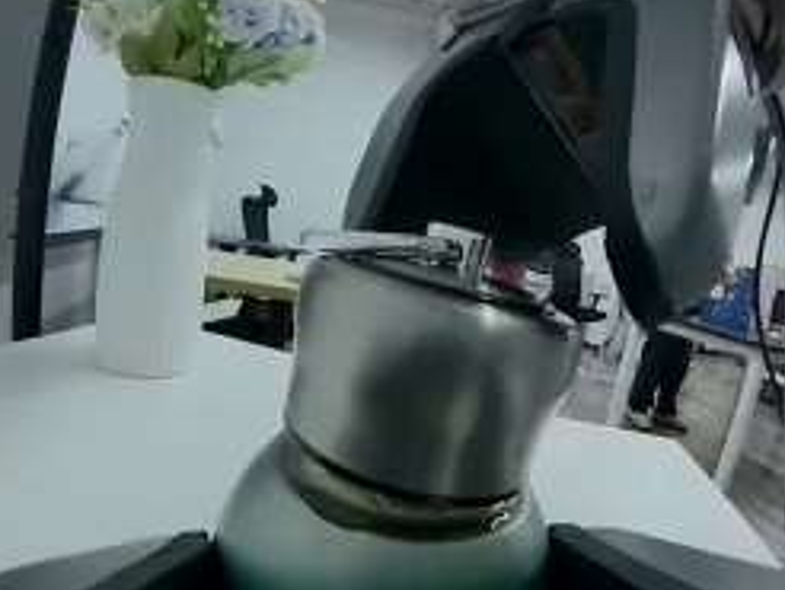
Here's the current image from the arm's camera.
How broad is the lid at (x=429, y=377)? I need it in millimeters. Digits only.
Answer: 50
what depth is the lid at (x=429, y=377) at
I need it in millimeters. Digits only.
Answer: 81
